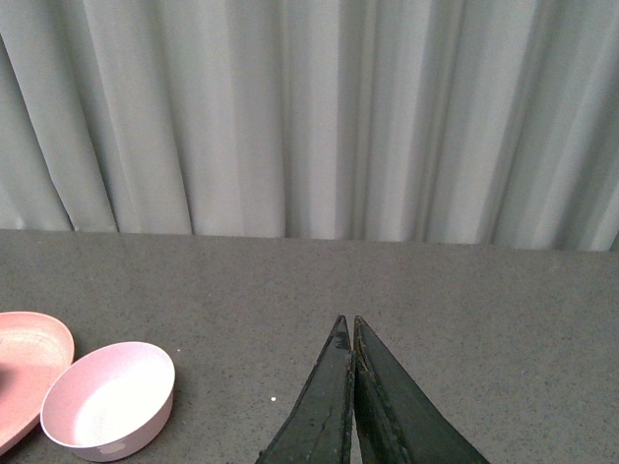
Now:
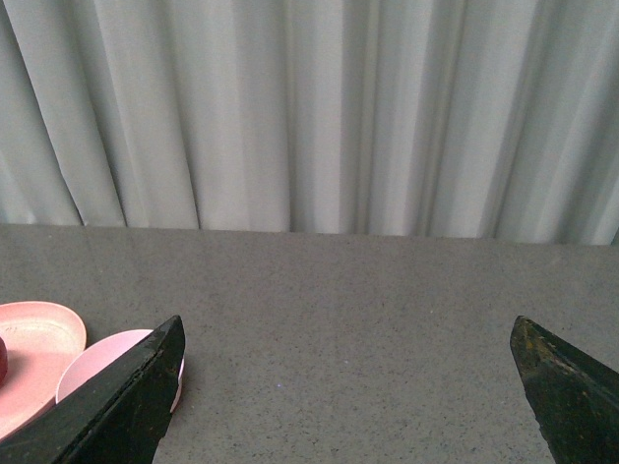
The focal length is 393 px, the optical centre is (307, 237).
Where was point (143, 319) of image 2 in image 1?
[133, 330]
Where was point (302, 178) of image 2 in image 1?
[297, 183]
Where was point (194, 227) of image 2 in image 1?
[187, 233]
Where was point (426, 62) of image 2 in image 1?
[424, 66]
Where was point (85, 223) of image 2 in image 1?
[75, 228]
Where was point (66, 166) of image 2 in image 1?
[55, 170]
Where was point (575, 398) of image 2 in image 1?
on the gripper
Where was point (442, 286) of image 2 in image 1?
[440, 294]
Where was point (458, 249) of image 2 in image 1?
[455, 255]
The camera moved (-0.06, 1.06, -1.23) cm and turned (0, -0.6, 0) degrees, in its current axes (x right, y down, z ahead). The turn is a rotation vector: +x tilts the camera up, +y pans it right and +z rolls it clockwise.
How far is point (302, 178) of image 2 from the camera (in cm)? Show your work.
Same point in image 1: (297, 183)
Lens distortion: small
With the camera's turn undone = (297, 183) rotated by (0, 0.6, 0) degrees = (301, 183)
Parallax in y = 183 - 178 = 5 px, too small to triangulate
Depth ≈ 71.5 cm
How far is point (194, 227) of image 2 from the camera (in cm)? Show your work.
Same point in image 1: (187, 233)
Lens distortion: small
With the camera's turn undone = (187, 233) rotated by (0, 0.6, 0) degrees = (191, 233)
Parallax in y = 233 - 227 = 6 px, too small to triangulate
Depth ≈ 75.7 cm
